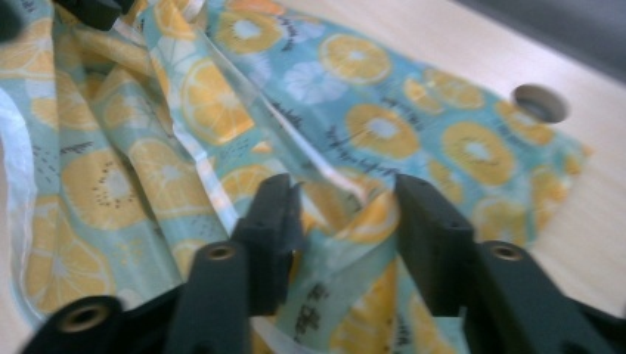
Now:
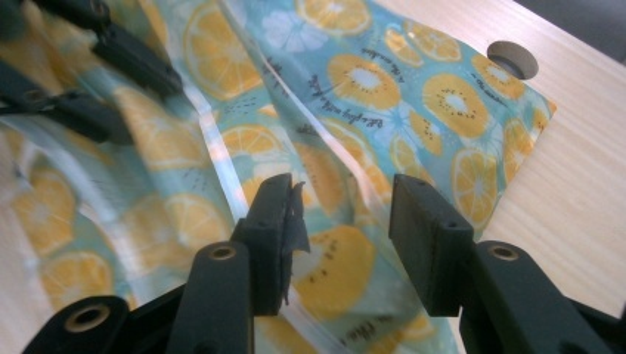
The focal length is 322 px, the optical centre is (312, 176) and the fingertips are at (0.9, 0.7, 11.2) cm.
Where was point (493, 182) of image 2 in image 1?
[521, 231]
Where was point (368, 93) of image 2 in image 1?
[385, 142]
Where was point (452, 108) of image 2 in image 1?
[473, 155]
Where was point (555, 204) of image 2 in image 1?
[595, 256]
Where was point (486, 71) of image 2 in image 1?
[509, 117]
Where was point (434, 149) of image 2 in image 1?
[455, 197]
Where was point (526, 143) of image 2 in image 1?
[557, 191]
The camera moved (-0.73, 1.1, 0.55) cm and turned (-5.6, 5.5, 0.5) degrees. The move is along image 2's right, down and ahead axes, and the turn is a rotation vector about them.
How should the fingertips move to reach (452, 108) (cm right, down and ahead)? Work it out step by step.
Match in image 1: (473, 155)
Lens distortion: small
Without the rotation = (473, 155) rotated by (5.6, -5.5, -0.5) degrees = (437, 123)
Parallax in x = 437 - 452 = -15 px
Pixels from centre = 437 - 312 = 125 px
Depth = (focal length · move right - pixels from centre · move ahead) / parallax = (322 · (-0.73) - 125 · 0.55) / (-15) = (-235.06 - 68.75) / (-15) = -303.81 / (-15) = 20.3 cm
Right of the camera = (x - centre x) · depth / focal length = (452 - 312) · 20.3 / 322 = 8.8 cm
Down from the camera = (y - centre y) · depth / focal length = (108 - 176) · 20.3 / 322 = -4.3 cm
From the fingertips = (right, down, depth) - fingertips = (8.8, -4.3, 20.3) - (0.9, 0.7, 11.2) = (7.9, -5.0, 9.1) cm
Between the fingers? no
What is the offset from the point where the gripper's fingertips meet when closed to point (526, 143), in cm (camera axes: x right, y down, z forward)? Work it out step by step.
Match in image 1: (557, 191)
Lens distortion: small
Without the rotation = (557, 191) rotated by (5.6, -5.5, -0.5) degrees = (511, 158)
Parallax in x = 511 - 526 = -15 px
Pixels from centre = 511 - 312 = 199 px
Depth = (focal length · move right - pixels from centre · move ahead) / parallax = (322 · (-0.73) - 199 · 0.55) / (-15) = (-235.06 - 109.45) / (-15) = -344.51 / (-15) = 23.0 cm
Right of the camera ≈ 15.5 cm
Down from the camera ≈ -2.4 cm
From the fingertips = (right, down, depth) - fingertips = (15.5, -2.4, 23.0) - (0.9, 0.7, 11.2) = (14.6, -3.1, 11.8) cm
Between the fingers? no
